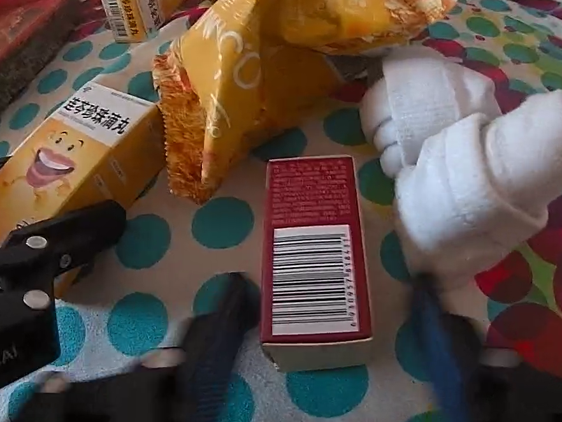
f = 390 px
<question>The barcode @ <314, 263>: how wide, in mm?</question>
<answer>22</answer>
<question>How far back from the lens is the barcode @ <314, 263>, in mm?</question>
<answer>103</answer>
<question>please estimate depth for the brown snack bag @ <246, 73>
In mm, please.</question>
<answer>122</answer>
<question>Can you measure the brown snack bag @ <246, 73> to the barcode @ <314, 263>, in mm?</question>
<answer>64</answer>
